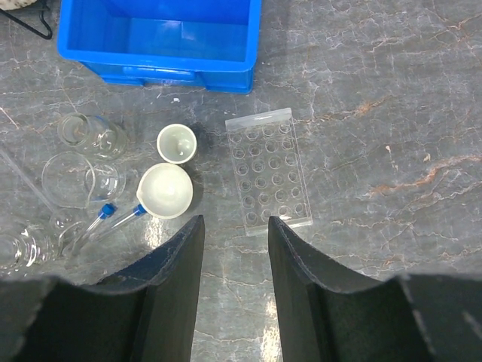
To slip past the blue cap at pixel <108, 210> without contact, should the gripper travel along the right or left part of the frame? Format: JSON

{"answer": "right"}

Suppose a half-photo thumbnail must include the small white bowl-shaped dish at pixel <164, 190>. Which half, left or right, should it show? Format: JSON

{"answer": "left"}

Is the blue cap at pixel <108, 210> lost if only the right half of the frame is kept? Format: JSON

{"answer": "yes"}

Say the small white bowl-shaped dish at pixel <164, 190> is blown leftward. Does it drift toward the middle or the edge of the image? Format: JSON

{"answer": "the edge"}

